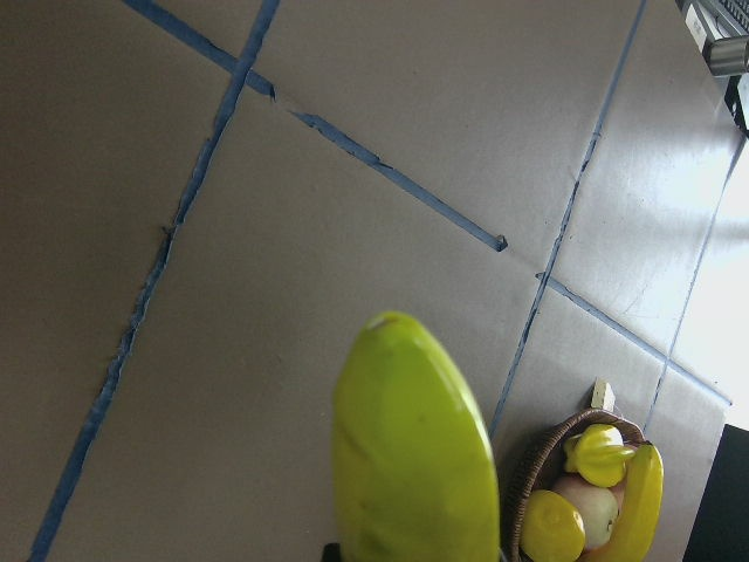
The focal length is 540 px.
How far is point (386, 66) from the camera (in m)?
0.411
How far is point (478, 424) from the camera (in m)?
0.165
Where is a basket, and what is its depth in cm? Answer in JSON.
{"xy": [540, 467], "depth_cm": 58.2}
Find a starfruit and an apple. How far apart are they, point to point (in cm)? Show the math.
Starfruit: pixel (597, 453), depth ≈ 62.6 cm
Apple: pixel (597, 504), depth ≈ 62.1 cm
Difference in the image plane ≈ 5.6 cm
Depth difference = 62.6 − 62.1 = 0.5 cm
Straight-line distance = √(difference in the image plane² + depth difference²) = √(5.6² + 0.5²) = 5.6 cm
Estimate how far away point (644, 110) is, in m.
0.676
